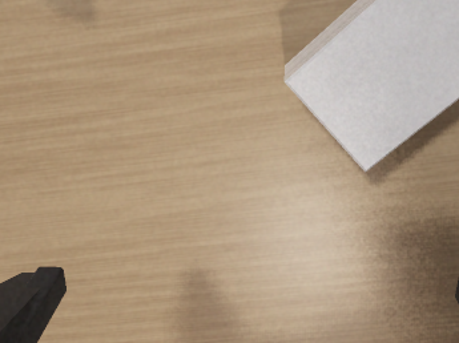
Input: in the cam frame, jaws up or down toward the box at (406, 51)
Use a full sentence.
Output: From the wrist cam's viewpoint, getting the tool on the box at (406, 51) means going up.
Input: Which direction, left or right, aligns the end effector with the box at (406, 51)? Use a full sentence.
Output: Relative to the gripper, the box at (406, 51) is on the right.
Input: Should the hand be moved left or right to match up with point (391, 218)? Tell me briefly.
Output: Point (391, 218) is positioned to the gripper's right.
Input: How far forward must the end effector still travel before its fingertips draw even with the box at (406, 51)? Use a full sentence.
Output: Along the gripper's pointing direction, the box at (406, 51) lies ahead of the fingertips by 53 millimetres.
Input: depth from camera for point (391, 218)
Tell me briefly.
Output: Along the camera's viewing axis, point (391, 218) is 213 millimetres out.
